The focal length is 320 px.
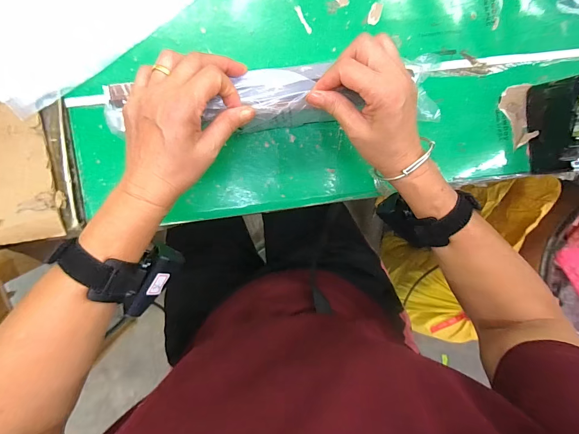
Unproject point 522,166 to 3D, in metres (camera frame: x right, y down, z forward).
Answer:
(0.312, -0.069, 0.404)

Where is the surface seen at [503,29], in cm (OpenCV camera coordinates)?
(27.7, -24.2, 38.1)

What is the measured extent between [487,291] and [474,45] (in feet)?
1.011

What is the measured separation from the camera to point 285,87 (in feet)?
1.032

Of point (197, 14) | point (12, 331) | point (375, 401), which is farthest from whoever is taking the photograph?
point (197, 14)

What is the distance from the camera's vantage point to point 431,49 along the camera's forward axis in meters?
0.383

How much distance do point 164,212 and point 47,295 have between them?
0.346ft

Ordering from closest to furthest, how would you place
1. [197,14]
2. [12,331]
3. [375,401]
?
[375,401] < [12,331] < [197,14]

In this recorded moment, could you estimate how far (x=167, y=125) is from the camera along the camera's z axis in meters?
0.259

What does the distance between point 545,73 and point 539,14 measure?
0.075m

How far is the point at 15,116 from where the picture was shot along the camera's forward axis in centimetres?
36.4

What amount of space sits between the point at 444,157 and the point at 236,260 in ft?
1.207

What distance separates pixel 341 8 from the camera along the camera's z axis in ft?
1.226

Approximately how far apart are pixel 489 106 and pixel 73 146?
1.705 ft

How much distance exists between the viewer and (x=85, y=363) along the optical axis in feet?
0.888

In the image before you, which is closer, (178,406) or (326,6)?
(178,406)

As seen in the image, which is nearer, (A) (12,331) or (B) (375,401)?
(B) (375,401)

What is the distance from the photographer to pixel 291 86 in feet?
1.032

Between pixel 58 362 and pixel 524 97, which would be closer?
pixel 58 362

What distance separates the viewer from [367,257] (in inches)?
19.89

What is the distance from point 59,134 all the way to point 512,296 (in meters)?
0.517

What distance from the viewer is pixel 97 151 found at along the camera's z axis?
1.256 feet

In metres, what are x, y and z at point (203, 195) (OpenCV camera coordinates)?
(-0.105, -0.028, 0.393)
